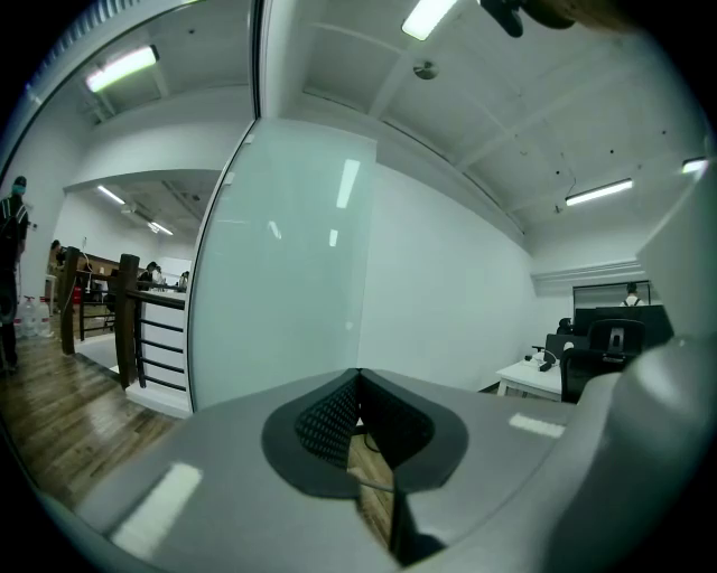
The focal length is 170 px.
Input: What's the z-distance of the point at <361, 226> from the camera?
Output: It's roughly 37.6 in from the lens.
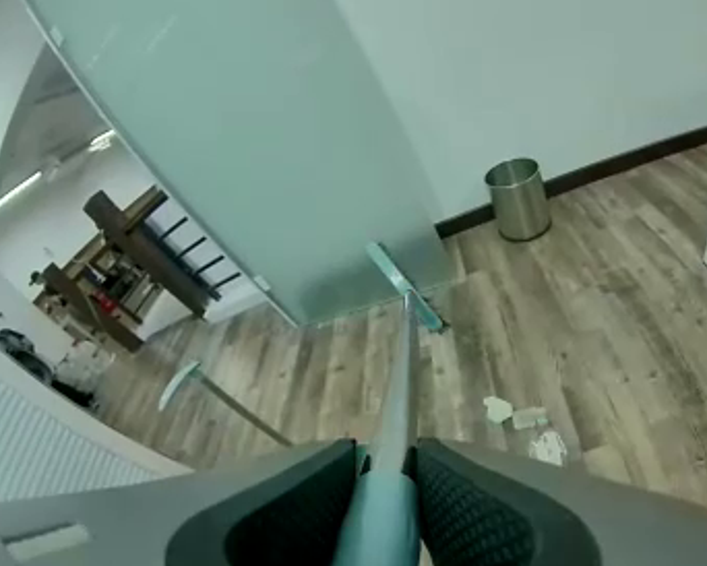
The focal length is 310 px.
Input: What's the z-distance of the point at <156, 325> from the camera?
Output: It's roughly 120.2 in from the lens.
